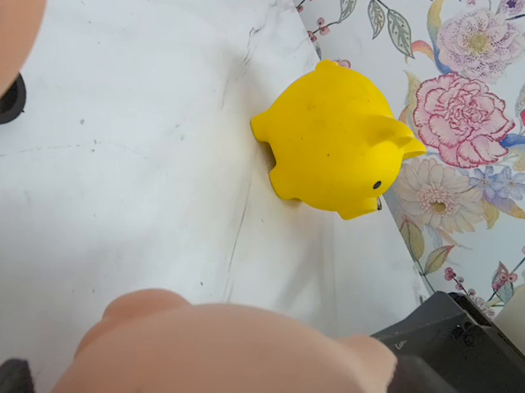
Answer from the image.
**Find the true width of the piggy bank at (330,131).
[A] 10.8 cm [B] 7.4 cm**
A

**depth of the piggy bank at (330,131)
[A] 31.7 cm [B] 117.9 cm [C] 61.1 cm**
A

